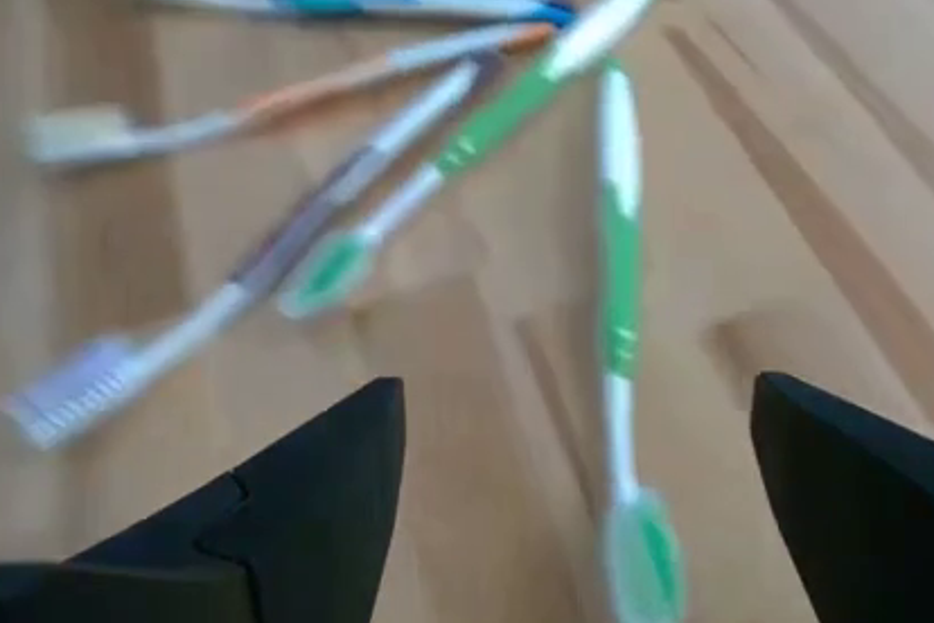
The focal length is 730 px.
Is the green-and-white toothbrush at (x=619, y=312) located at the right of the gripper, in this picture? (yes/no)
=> yes
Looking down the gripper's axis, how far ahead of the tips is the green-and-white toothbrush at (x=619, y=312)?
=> 92 millimeters
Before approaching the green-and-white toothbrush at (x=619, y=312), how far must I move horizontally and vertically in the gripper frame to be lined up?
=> 16 millimeters right and 26 millimeters down
